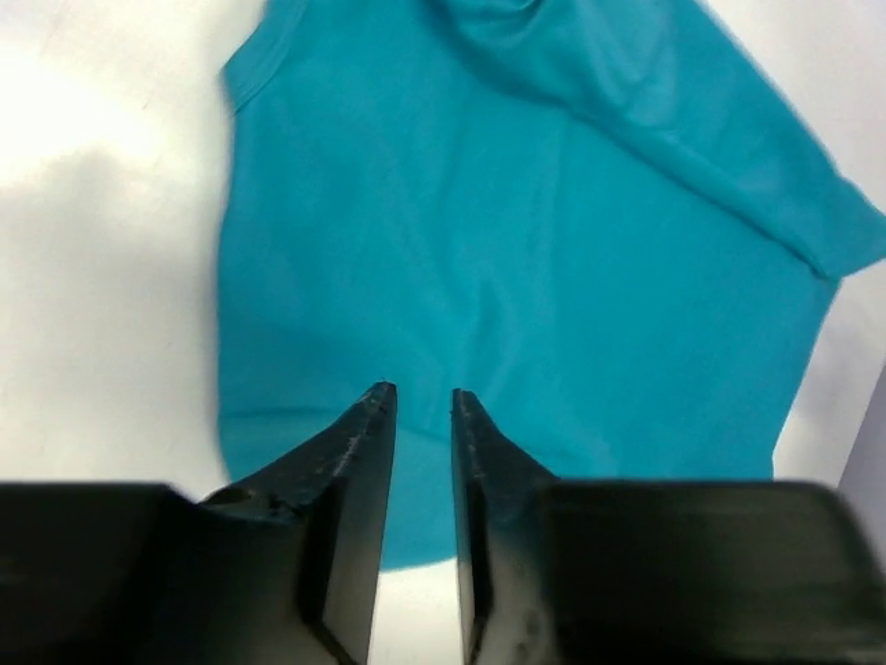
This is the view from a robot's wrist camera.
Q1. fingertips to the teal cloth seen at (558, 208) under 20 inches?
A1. yes

